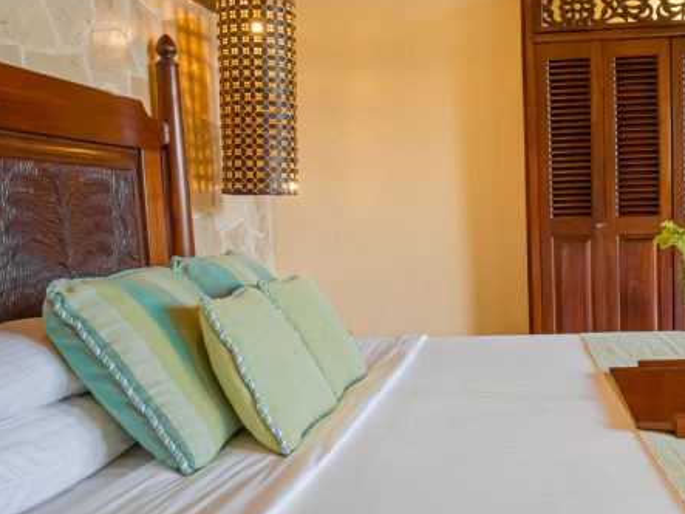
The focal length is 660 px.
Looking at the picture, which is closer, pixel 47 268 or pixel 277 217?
pixel 47 268

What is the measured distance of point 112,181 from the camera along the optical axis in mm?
2033

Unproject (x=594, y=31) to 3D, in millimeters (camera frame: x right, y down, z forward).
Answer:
(1235, -1089, 3106)

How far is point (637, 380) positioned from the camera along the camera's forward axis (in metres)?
1.57

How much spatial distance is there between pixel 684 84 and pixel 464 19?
3.79ft

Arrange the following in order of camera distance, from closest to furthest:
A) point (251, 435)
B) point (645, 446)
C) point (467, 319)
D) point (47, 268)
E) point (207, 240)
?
point (645, 446)
point (251, 435)
point (47, 268)
point (207, 240)
point (467, 319)

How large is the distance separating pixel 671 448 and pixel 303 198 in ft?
8.91

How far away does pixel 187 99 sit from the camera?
9.29ft

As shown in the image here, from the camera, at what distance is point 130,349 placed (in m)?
1.24

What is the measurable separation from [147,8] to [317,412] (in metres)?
1.74

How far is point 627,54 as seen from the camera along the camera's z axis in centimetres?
308

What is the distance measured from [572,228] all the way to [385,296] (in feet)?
3.48

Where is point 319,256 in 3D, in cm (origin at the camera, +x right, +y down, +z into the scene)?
(-10, 0, 365)

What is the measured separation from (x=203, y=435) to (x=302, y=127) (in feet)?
8.52

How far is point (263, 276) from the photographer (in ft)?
6.91

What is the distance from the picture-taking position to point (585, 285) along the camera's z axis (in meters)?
3.16

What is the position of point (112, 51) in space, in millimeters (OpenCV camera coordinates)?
(-713, -650, 2294)

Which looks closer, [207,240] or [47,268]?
[47,268]

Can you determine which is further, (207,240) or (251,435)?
(207,240)

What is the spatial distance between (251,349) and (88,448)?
1.08 ft

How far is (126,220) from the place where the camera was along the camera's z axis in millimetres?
2086

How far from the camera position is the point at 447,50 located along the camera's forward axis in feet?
11.3

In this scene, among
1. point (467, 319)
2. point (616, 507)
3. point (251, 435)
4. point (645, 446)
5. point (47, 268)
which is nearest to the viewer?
point (616, 507)
